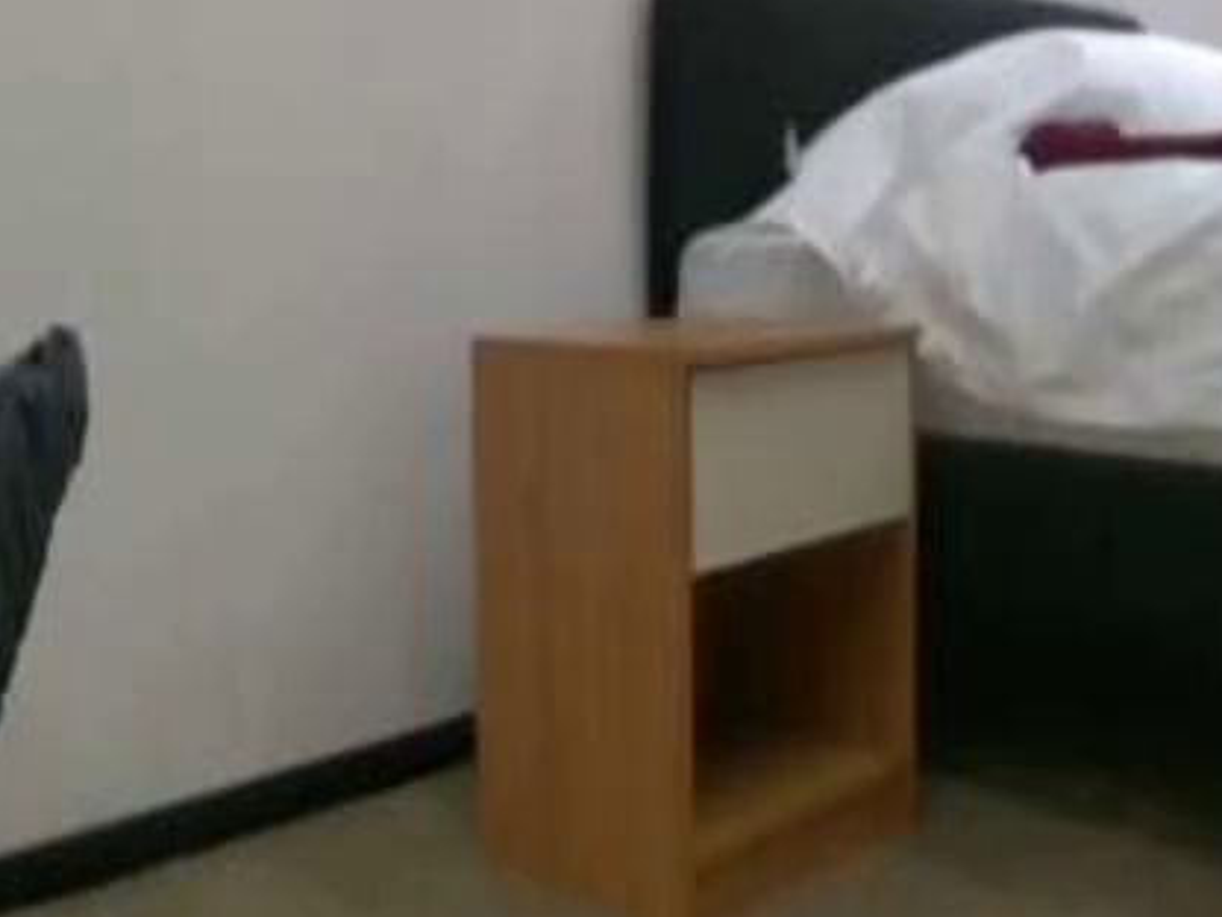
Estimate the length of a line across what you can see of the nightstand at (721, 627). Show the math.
Real size ≈ 49.0 cm
Opposite edges: (480, 631), (912, 625)
Size in pixels = sqrt((912 - 480)^2 + (631 - 625)^2) = 432 px
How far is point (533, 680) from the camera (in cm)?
154.2
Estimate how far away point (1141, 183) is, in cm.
155.1
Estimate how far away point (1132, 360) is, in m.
1.508
